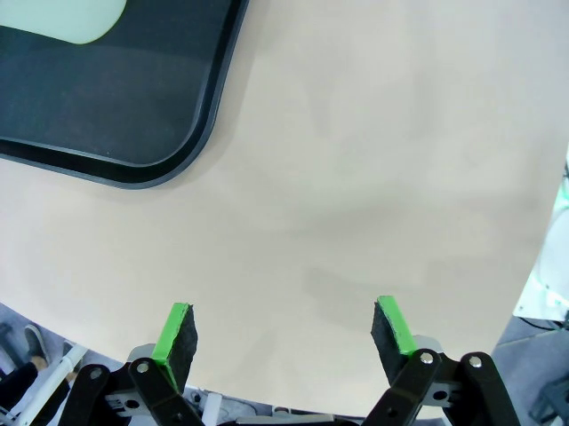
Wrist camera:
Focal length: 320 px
Query: Tell me how far into the scene the spot at pixel (105, 19) sits, measured from the camera.
Result: 17.2 centimetres.
Query: Give me the depth of the spot at pixel (388, 18).
Result: 18.9 centimetres.
Query: Taking depth into account, what's the distance between the spot at pixel (366, 103) and the spot at pixel (105, 19)?
Result: 19.6 centimetres.
Query: Distance of the spot at pixel (366, 103) from the lens?
Result: 20.3 centimetres.
Query: How far is the spot at pixel (239, 45) to the spot at pixel (388, 18)?
Result: 10.7 centimetres.
Query: how much further is the spot at pixel (394, 248) than the spot at pixel (239, 45) from the cam
Result: 3.1 centimetres.
